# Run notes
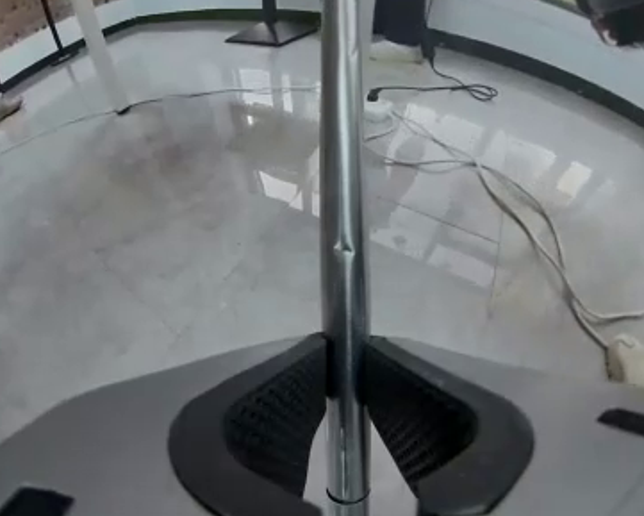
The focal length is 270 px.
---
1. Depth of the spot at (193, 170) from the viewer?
Around 55.0 centimetres.
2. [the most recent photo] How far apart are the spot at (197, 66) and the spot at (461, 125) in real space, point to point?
Close to 108.8 centimetres.
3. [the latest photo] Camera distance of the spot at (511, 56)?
The spot at (511, 56) sits about 94.5 centimetres away.
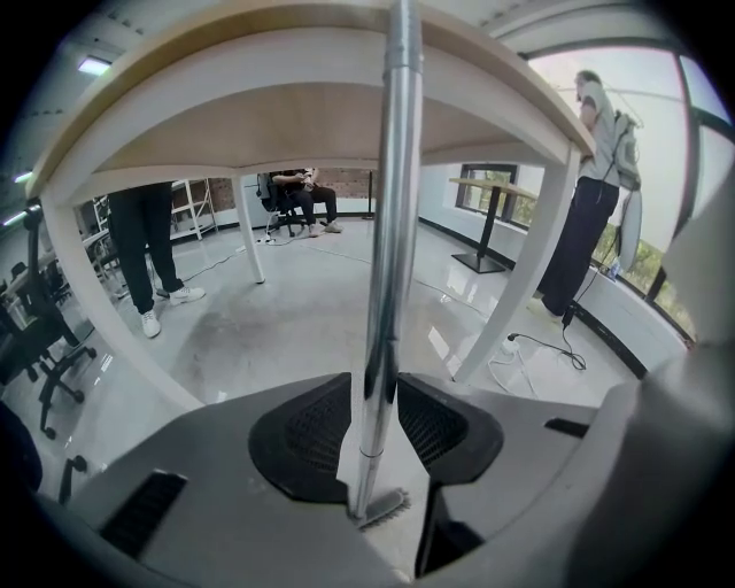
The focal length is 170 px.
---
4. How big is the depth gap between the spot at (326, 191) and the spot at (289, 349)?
Looks like 120.1 centimetres.
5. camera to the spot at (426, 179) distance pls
I'd estimate 271.9 centimetres.
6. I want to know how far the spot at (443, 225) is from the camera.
Roughly 258.7 centimetres.
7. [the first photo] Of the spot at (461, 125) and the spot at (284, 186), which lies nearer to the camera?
I'd say the spot at (284, 186).
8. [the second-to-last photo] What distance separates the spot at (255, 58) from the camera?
That's 96.5 centimetres.
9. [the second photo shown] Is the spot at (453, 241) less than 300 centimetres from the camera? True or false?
true
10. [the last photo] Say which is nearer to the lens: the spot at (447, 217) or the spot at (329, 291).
The spot at (329, 291) is closer.
